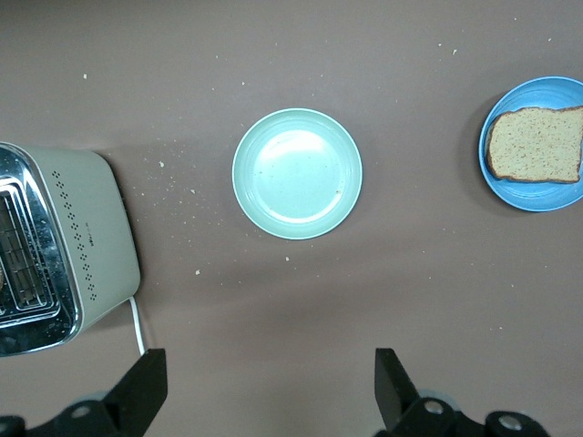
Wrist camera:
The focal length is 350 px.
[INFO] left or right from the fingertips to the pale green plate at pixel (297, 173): right
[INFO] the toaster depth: 45.0 centimetres
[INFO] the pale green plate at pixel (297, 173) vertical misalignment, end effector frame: up: 10.4 centimetres
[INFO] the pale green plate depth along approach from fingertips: 40.0 centimetres
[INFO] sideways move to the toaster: left: 25.6 centimetres
